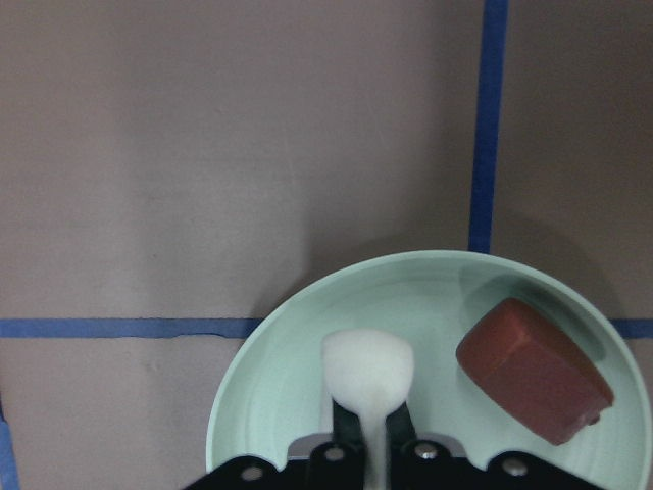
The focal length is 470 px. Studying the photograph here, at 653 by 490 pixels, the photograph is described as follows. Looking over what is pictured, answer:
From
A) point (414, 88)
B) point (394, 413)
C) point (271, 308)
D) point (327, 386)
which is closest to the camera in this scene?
point (394, 413)

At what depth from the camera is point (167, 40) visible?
0.196m

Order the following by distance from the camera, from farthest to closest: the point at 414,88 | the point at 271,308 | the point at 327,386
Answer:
the point at 271,308, the point at 414,88, the point at 327,386

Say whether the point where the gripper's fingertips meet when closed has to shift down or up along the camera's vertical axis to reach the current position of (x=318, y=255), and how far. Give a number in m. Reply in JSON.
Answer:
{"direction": "up", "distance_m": 0.053}

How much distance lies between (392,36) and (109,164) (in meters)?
0.133

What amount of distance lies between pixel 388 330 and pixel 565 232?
91mm

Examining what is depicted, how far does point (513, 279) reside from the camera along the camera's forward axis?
0.197 meters

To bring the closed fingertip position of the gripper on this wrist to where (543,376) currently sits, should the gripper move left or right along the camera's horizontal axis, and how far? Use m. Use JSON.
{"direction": "right", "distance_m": 0.068}

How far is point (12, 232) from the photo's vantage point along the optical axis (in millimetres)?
216

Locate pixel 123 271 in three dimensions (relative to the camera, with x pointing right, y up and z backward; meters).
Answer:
(-0.095, -0.011, -0.219)

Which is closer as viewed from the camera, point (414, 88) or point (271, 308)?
point (414, 88)

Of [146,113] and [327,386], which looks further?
[146,113]

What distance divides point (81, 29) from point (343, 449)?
19.3cm

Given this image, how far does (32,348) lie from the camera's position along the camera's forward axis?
22.8 centimetres

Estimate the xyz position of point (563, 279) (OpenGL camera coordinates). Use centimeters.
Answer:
(10.7, -1.5, -21.7)

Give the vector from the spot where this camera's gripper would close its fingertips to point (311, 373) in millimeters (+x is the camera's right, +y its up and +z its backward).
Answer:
(-21, -2, -64)

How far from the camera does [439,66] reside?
19.7 centimetres

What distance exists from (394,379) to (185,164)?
12.8 cm

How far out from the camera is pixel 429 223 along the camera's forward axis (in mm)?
212

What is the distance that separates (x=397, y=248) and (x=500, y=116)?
0.234 feet

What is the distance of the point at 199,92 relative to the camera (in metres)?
0.200

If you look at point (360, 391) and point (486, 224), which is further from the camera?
point (486, 224)

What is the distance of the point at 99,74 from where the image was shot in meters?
0.199

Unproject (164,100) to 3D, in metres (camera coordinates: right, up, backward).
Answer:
(-0.070, 0.062, -0.201)

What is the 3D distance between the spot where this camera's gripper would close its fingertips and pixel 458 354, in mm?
54

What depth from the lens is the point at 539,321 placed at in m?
0.189

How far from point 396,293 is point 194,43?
13.7cm
